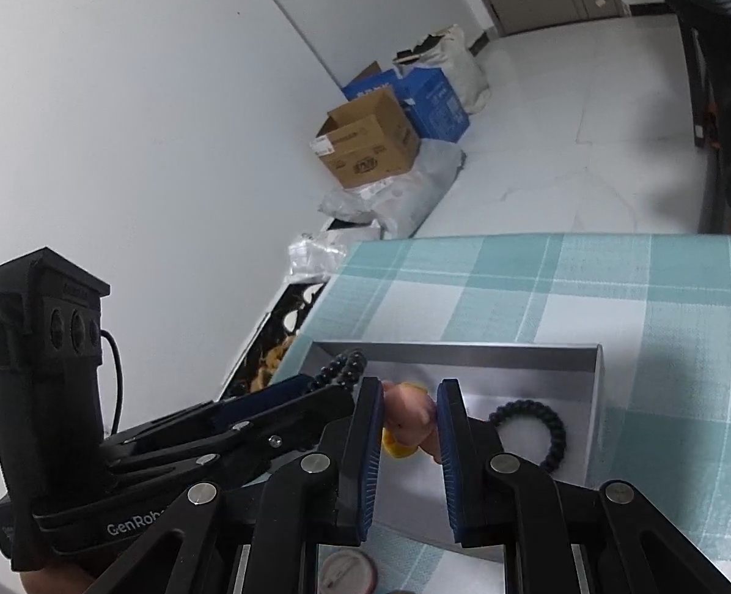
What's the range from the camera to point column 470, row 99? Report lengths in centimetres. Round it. 136 cm
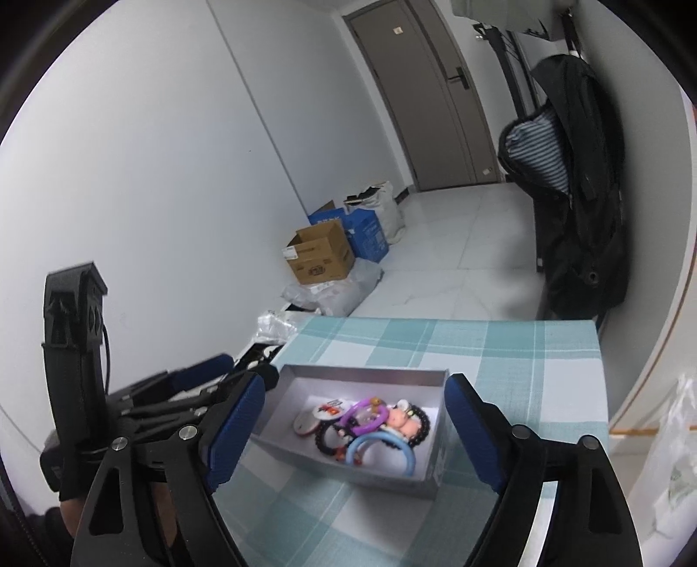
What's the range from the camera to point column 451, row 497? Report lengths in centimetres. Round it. 17 cm
